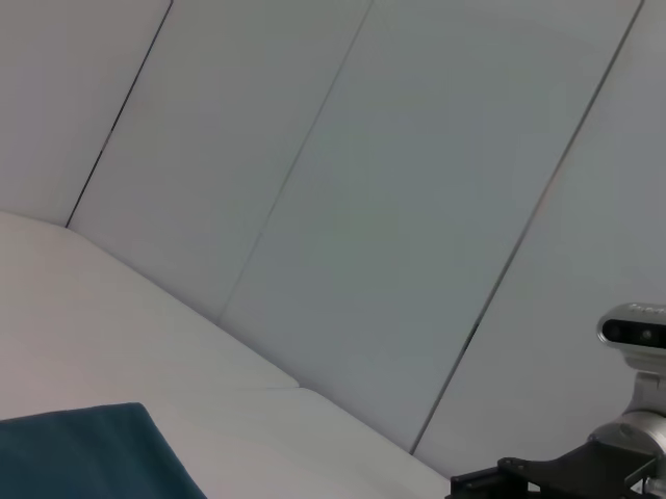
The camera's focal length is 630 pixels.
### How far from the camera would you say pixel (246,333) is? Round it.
1.05 metres

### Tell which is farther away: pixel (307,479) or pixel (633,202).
pixel (633,202)

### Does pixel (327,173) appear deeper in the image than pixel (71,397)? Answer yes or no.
yes

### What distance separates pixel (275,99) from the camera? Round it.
1.10 metres

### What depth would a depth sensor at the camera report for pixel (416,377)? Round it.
0.92 metres

